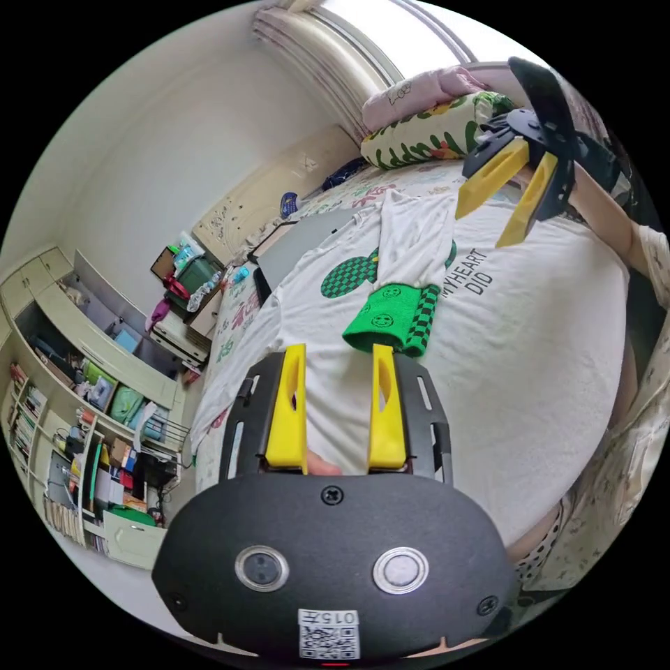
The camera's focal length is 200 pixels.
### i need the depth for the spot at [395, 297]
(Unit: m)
0.306 m

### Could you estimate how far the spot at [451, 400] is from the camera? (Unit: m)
0.220 m

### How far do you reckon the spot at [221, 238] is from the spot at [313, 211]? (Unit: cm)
163.3 cm

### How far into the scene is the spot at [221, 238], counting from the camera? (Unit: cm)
229.5 cm

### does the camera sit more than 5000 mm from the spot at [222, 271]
Nope

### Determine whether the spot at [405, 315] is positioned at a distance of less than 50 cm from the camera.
Yep

